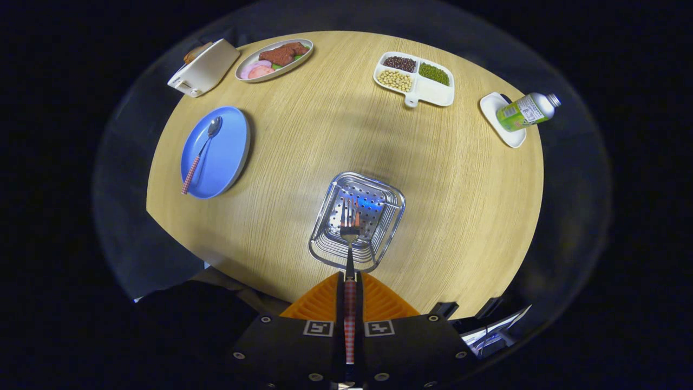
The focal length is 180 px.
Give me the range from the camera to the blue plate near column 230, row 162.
10.3 inches
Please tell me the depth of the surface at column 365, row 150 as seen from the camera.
10.0 inches
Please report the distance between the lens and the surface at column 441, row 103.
9.1 inches
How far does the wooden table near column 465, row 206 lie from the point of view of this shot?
9.5 inches
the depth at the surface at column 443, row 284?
9.7 inches
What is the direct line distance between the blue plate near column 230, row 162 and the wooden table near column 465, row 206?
16.3 inches
